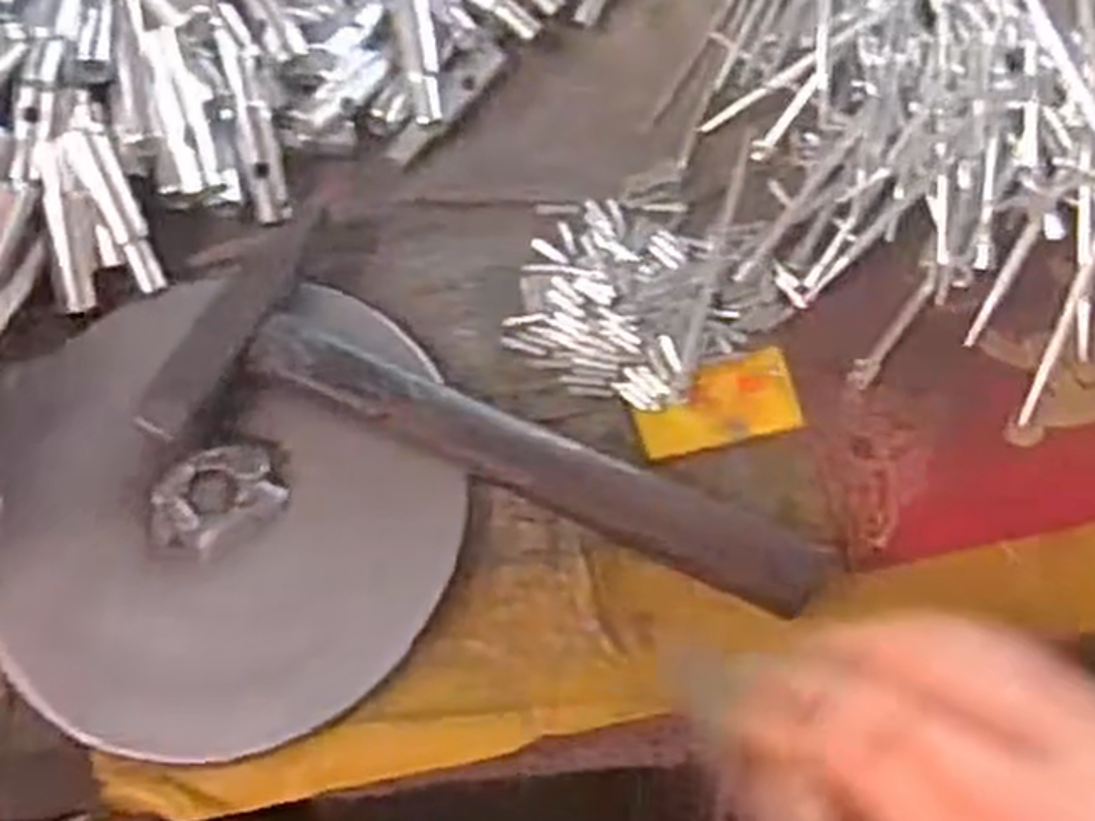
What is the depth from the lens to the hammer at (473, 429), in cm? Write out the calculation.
Edge pixels: (148, 386), (835, 572)
Real size across the line of sight ≈ 19.0 cm
Apparent size = √((835 - 148)² + (572 - 386)²) = 712 px
Focal length ≈ 1210 px
Depth = focal length · real size / apparent size = 1210 · 19.0 / 712 = 32.3 cm
